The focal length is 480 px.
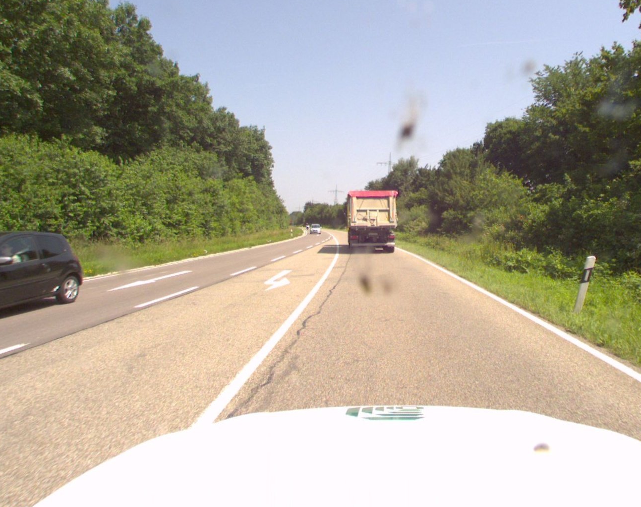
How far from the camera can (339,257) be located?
22531 millimetres

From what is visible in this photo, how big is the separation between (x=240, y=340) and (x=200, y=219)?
106 ft

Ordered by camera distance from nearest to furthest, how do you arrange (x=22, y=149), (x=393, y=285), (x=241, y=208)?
(x=393, y=285) → (x=22, y=149) → (x=241, y=208)

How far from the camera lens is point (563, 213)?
59.5 ft

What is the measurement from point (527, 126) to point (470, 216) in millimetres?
18825

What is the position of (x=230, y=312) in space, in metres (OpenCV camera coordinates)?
(-1.53, 1.01, 8.82)

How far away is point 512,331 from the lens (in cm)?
662

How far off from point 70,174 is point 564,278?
20508 mm

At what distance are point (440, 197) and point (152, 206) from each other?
2482cm

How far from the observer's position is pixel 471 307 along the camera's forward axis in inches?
340

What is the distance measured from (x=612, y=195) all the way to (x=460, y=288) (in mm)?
9479

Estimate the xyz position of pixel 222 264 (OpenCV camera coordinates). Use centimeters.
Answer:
(-369, 40, 1953)

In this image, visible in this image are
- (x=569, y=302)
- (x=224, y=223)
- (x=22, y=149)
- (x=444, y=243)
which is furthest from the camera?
(x=224, y=223)

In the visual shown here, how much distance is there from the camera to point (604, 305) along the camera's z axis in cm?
700

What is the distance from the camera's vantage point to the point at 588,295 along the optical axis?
8.94 m

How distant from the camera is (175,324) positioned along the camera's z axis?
797cm

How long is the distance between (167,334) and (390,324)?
128 inches

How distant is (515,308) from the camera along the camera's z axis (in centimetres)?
843

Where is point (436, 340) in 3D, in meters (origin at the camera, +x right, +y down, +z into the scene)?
(1.56, 1.13, 6.31)

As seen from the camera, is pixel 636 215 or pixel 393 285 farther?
pixel 636 215

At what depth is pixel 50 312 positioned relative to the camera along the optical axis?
30.4ft

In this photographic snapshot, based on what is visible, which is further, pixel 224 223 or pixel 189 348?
pixel 224 223

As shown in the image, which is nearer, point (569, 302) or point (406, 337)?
point (406, 337)
